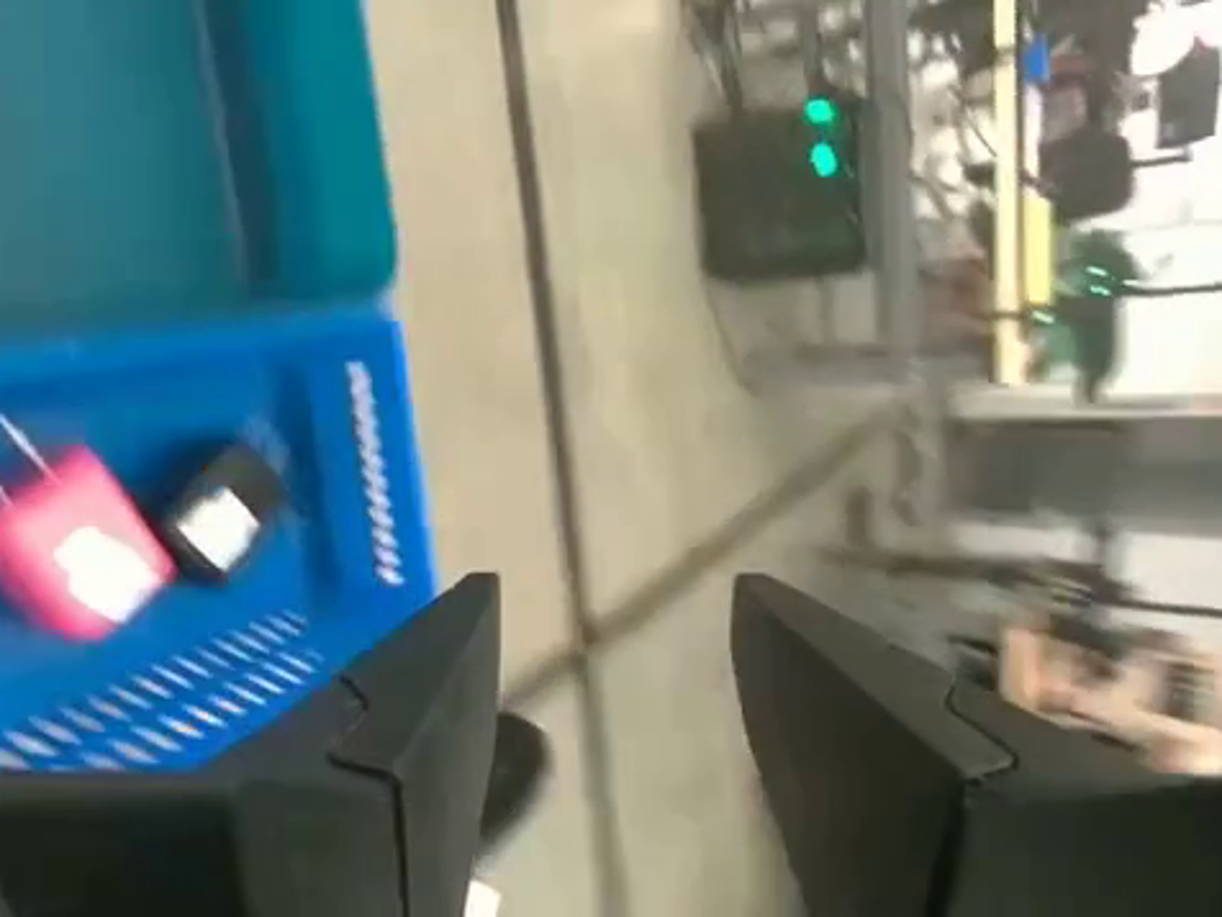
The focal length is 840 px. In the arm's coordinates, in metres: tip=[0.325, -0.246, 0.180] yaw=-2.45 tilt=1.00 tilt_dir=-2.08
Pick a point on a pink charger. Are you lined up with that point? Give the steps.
Pink charger: pixel (70, 556)
Where the gripper would land if lowered straight down: (39, 517)
Offset right in the image ≈ 0.007 m
Offset up in the image ≈ -0.011 m
Image right, in the arm's axes = (cos(yaw), sin(yaw)) = (cos(-2.45), sin(-2.45)) = (-0.770, -0.638)
Image up, in the arm's axes = (-sin(yaw), cos(yaw)) = (0.638, -0.770)
Move = offset right × image right + offset up × image up = 0.007 × (-0.770, -0.638) + (-0.011) × (0.638, -0.770) = (-0.012, 0.004) m
Target = tip + move = (0.325, -0.246) + (-0.012, 0.004) = (0.313, -0.242) m
Distance to move = √((-0.012)² + 0.004²) = 0.013 m
Lined up (within 0.02 m)? 0.013 < 0.02, so yes
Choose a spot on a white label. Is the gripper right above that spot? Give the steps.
White label: pixel (219, 522)
Where the gripper would land if lowered straight down: (39, 517)
Offset right in the image ≈ 0.050 m
Offset up in the image ≈ -0.007 m
Image right, in the arm's axes = (cos(yaw), sin(yaw)) = (cos(-2.45), sin(-2.45)) = (-0.770, -0.638)
Image up, in the arm's axes = (-sin(yaw), cos(yaw)) = (0.638, -0.770)
Move = offset right × image right + offset up × image up = 0.050 × (-0.770, -0.638) + (-0.007) × (0.638, -0.770) = (-0.043, -0.027) m
Target = tip + move = (0.325, -0.246) + (-0.043, -0.027) = (0.282, -0.273) m
Distance to move = √((-0.043)² + (-0.027)²) = 0.051 m
Lined up (within 0.02 m)? 0.051 ≥ 0.02, so no
